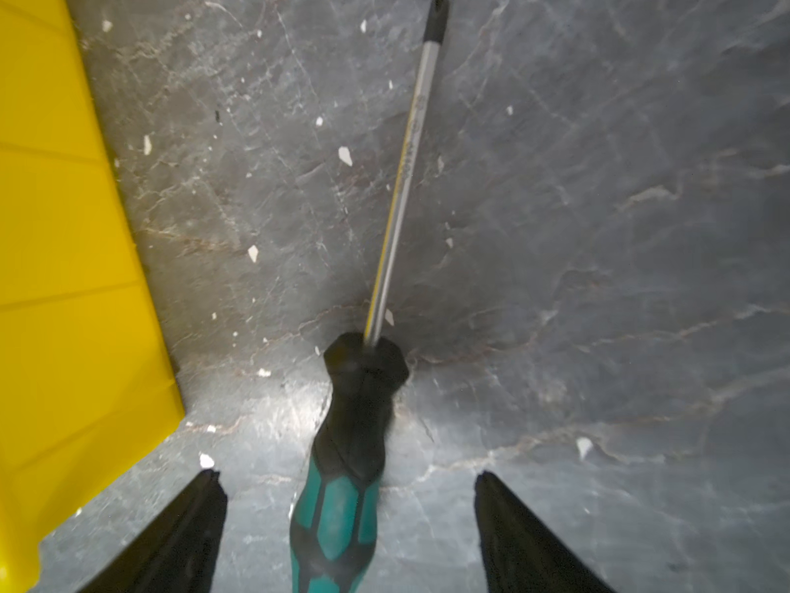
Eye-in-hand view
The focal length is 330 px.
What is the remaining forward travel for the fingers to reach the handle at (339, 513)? Around 0.3in.
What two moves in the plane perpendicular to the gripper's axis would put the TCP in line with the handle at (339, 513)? 0.2in to the left and 0.9in down.
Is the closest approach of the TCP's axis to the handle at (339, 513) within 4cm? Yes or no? Yes.
